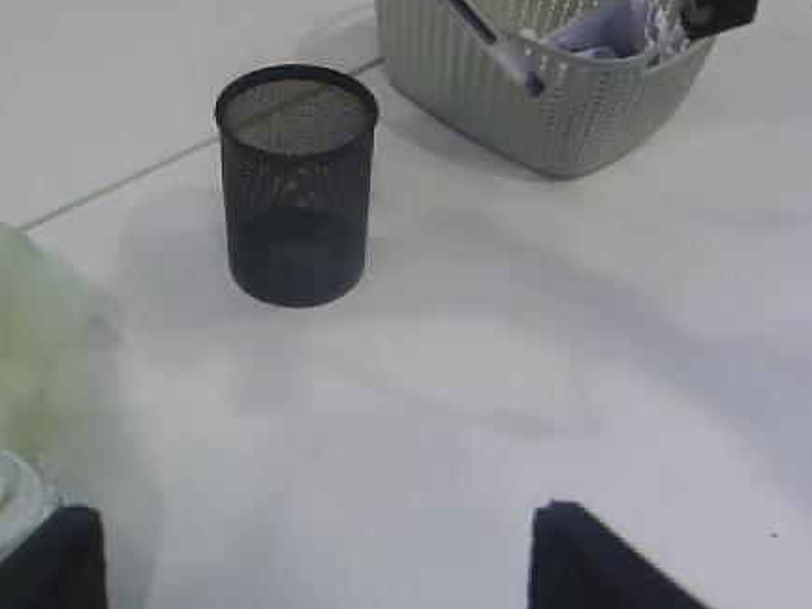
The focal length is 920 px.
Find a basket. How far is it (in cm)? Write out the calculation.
Location: (602, 108)
Endpoints: (385, 58), (700, 67)
Size in pixels = sqrt((700 - 385)**2 + (67 - 58)**2) = 315 px
Actual size ~ 20.6 cm
Depth = focal length * actual size / size in pixels = 920 * 20.6 / 315 = 60.2 cm
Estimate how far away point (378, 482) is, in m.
0.435
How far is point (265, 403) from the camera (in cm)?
46.9
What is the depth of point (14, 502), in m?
0.260
